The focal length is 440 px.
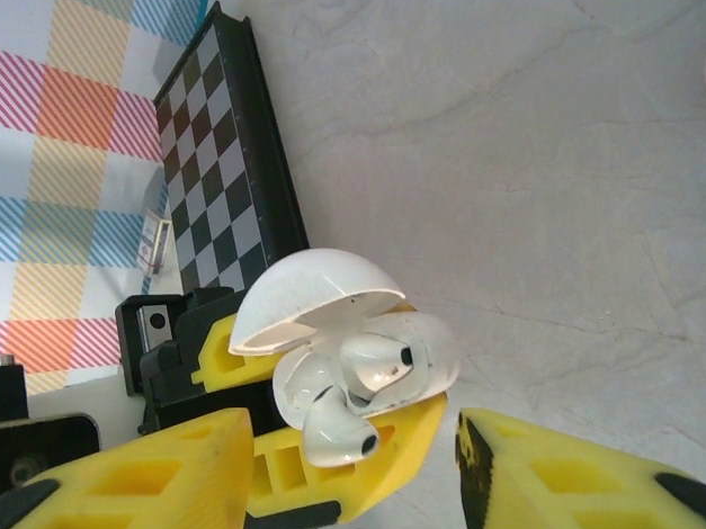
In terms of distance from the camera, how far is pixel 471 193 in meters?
0.31

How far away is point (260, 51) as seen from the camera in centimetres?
50.4

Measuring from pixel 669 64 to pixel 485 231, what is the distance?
0.13m

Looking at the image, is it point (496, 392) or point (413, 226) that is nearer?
point (496, 392)

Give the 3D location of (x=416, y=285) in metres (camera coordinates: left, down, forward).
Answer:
(-0.048, 0.016, 0.338)

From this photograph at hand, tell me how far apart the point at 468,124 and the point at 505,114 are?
0.03 metres

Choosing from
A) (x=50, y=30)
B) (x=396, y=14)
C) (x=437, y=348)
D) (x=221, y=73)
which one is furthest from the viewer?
(x=50, y=30)

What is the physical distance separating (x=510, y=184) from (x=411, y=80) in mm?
126

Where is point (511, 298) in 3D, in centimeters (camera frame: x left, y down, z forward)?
(-10.3, 2.2, 28.7)

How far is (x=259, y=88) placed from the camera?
1.568ft

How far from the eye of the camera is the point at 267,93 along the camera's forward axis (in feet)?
1.59

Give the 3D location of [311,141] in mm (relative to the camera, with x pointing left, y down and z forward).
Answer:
(41, -121, 433)

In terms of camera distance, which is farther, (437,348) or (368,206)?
(368,206)

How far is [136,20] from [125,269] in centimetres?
36.3

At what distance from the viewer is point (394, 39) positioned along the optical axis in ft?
1.21

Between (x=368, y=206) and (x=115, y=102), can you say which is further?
(x=115, y=102)

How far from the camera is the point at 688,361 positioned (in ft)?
0.73

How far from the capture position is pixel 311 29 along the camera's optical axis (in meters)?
0.44

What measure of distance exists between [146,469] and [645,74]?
29.4cm

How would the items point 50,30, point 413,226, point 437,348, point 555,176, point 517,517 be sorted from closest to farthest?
point 517,517, point 437,348, point 555,176, point 413,226, point 50,30

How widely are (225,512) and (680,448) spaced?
0.24 meters

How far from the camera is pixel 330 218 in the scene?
407 mm

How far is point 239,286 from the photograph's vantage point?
430 mm
